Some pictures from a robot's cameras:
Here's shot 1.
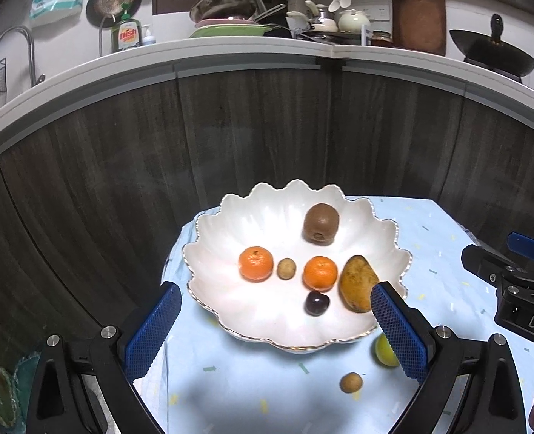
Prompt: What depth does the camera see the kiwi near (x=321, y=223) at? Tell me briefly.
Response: Close to 13.2 in.

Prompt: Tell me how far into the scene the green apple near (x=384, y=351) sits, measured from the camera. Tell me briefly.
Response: Estimated at 7.3 in.

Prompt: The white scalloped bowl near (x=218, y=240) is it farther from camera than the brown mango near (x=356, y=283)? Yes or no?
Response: Yes.

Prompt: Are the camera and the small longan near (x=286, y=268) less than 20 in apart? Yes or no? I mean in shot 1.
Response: Yes.

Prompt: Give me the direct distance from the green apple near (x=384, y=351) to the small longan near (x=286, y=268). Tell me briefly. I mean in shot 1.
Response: Around 6.4 in, point to point.

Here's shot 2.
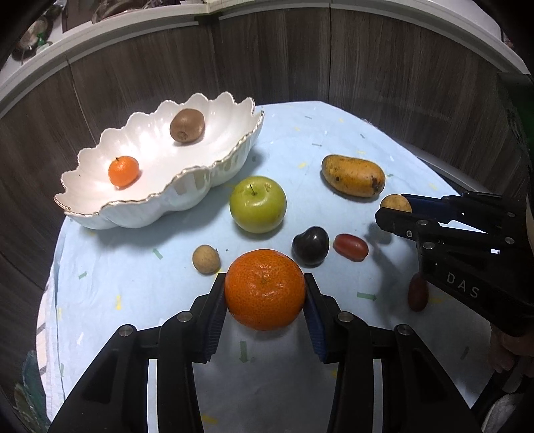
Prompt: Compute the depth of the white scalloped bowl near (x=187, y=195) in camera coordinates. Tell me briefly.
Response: Around 6.2 in.

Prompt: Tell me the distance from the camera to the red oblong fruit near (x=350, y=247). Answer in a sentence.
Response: It's 6.1 in away.

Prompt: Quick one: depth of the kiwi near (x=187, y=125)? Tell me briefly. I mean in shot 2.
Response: 10.3 in from the camera.

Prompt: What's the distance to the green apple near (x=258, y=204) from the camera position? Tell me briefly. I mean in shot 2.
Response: Roughly 6.1 in from the viewpoint.

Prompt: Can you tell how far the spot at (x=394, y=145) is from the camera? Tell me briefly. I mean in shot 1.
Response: 20.1 in from the camera.

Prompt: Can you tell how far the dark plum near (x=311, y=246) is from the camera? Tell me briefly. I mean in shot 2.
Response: About 5.8 in.

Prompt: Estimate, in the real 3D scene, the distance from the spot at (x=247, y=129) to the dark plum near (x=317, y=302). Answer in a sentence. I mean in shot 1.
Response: They're about 16.0 in apart.

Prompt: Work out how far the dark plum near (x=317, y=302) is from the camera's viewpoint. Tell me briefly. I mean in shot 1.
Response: Maybe 9.9 in.

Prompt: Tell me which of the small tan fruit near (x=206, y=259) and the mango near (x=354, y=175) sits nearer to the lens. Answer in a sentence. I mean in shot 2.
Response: It's the small tan fruit.

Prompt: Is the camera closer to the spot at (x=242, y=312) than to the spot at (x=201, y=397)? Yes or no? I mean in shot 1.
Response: No.

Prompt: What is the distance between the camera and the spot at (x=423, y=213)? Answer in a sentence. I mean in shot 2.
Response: The spot at (x=423, y=213) sits about 5.1 in away.

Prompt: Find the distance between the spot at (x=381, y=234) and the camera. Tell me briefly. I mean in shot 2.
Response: Looks like 6.7 in.

